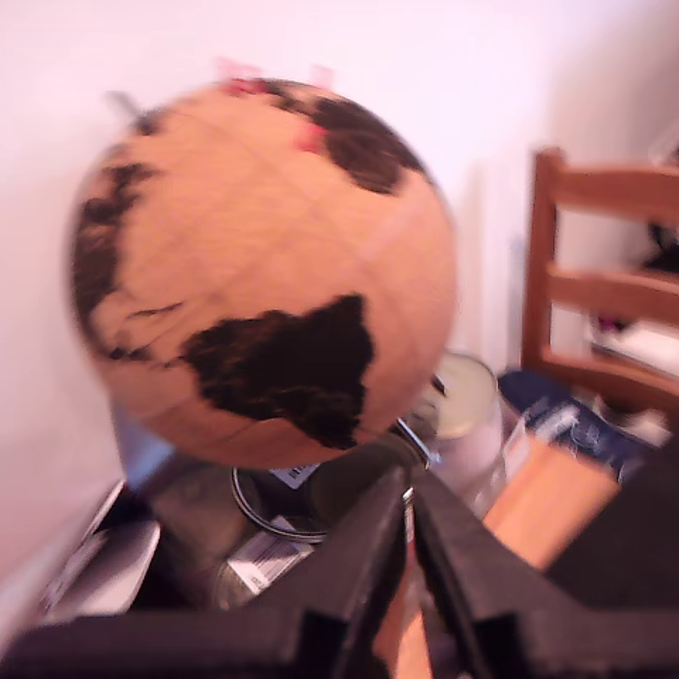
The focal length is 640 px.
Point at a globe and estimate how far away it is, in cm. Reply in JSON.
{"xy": [265, 270], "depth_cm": 30.1}
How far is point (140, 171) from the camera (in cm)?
31.5
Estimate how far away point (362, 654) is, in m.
0.083
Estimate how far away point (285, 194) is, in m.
0.302
